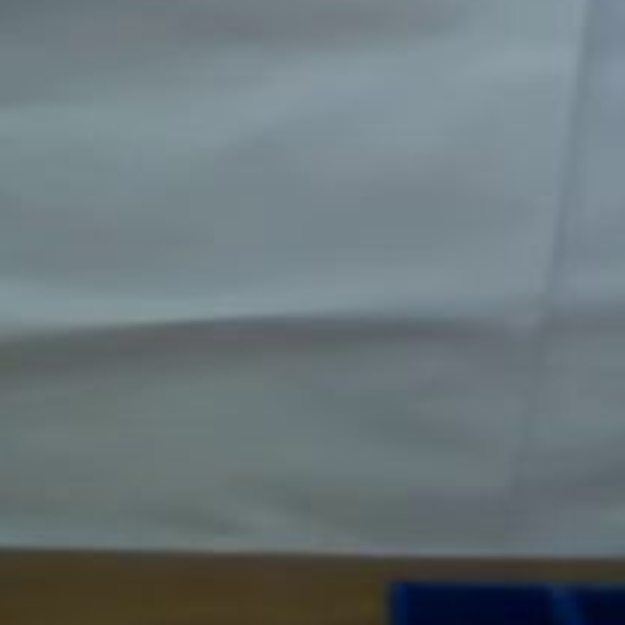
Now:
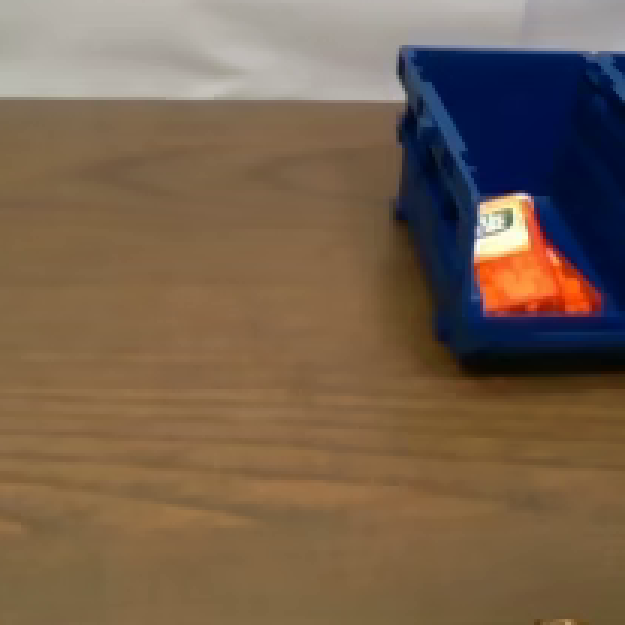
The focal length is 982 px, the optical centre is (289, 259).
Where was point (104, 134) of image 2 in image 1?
[137, 599]
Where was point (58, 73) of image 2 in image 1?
[101, 532]
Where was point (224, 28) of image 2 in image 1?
[247, 499]
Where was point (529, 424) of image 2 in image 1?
out of view
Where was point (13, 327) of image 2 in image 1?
out of view
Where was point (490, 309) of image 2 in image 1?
out of view
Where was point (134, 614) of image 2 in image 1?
out of view
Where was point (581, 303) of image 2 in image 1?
out of view
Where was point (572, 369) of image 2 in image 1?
out of view
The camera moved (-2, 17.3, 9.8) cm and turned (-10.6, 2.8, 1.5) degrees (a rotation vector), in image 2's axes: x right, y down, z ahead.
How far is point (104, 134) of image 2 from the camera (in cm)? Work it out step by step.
In image 1: (137, 599)
Lens distortion: small
Corrected for the turn = (137, 599) rotated by (10.6, -2.8, -1.5) degrees = (102, 412)
Parallax in y = 412 - 134 = 278 px
Pixels from centre = 412 - 259 = 153 px
Depth = (focal length * move down - pixels from centre * move ahead) / parallax = (982 * 17.3 - 153 * 9.8) / 278 = (16988.6 - 1499.4) / 278 = 15489.2 / 278 = 55.7 cm
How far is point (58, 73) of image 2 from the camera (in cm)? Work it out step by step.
In image 1: (101, 532)
Lens distortion: small
Corrected for the turn = (101, 532) rotated by (10.6, -2.8, -1.5) degrees = (63, 351)
Parallax in y = 351 - 73 = 278 px
Pixels from centre = 351 - 259 = 92 px
Depth = (focal length * move down - pixels from centre * move ahead) / parallax = (982 * 17.3 - 92 * 9.8) / 278 = (16988.6 - 901.6) / 278 = 16087 / 278 = 57.9 cm
